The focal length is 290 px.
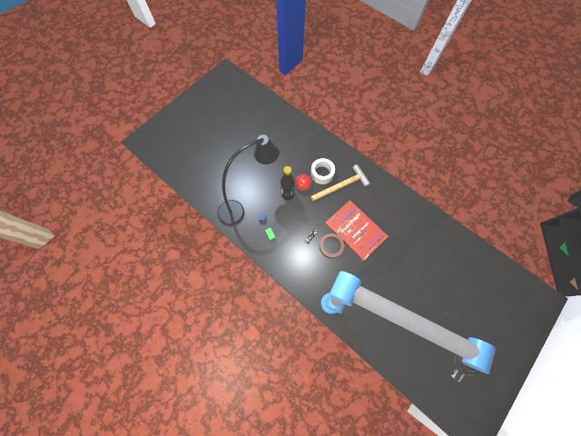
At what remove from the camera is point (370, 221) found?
4.202 ft

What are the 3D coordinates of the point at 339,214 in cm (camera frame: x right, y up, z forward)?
(22.1, 1.4, 129.1)

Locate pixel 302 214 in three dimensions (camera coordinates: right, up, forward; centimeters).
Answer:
(5.5, 1.4, 130.5)

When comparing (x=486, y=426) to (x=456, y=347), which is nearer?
(x=456, y=347)

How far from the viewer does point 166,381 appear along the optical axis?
5.449 ft

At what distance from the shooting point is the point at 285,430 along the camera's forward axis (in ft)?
5.191

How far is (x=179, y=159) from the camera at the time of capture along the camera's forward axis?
4.592 feet

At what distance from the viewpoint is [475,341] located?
76.1 centimetres

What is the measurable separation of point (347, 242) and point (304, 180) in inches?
13.11

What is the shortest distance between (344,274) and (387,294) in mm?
549

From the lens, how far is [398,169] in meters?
2.128

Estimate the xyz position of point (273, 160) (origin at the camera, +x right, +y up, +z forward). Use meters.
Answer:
(-0.062, 0.213, 1.070)

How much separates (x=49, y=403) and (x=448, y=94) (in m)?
3.421

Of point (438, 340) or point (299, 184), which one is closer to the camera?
point (438, 340)

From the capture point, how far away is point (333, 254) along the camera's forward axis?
1219 millimetres

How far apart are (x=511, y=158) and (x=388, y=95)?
1038 millimetres

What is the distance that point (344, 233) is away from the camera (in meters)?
1.261

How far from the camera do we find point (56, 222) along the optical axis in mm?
1982

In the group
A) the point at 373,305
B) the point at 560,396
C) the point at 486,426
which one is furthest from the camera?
the point at 486,426

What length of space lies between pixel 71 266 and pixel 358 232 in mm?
1848

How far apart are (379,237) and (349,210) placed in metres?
0.178

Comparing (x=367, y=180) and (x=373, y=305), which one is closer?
(x=373, y=305)

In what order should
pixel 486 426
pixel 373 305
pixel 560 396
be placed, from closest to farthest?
pixel 373 305 < pixel 560 396 < pixel 486 426
